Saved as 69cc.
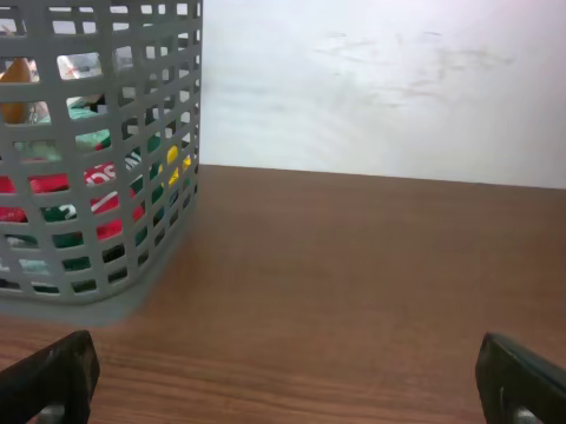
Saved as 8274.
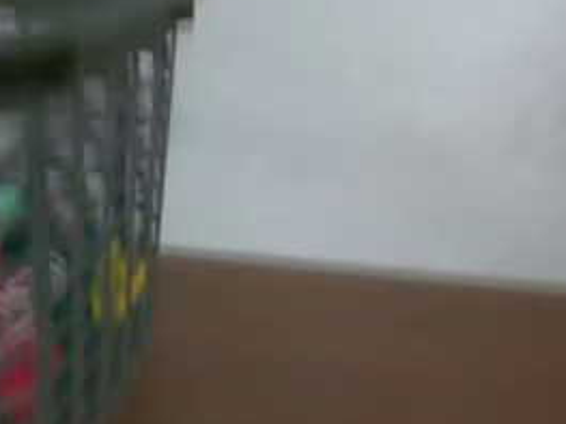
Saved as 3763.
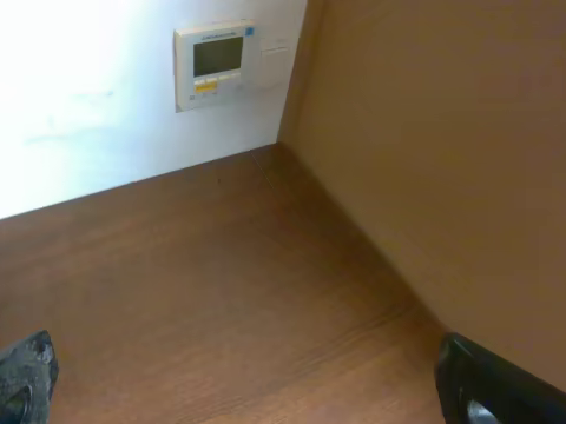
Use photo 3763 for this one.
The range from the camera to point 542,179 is 428 mm.
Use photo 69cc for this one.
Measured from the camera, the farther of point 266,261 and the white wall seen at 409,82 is the white wall seen at 409,82.
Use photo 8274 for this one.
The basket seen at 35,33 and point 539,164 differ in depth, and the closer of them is the basket seen at 35,33.
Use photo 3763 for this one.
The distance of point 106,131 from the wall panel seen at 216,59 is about 200 mm.
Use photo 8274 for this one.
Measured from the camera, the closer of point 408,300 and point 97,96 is point 97,96.
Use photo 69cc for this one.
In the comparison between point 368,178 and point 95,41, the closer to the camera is point 95,41.
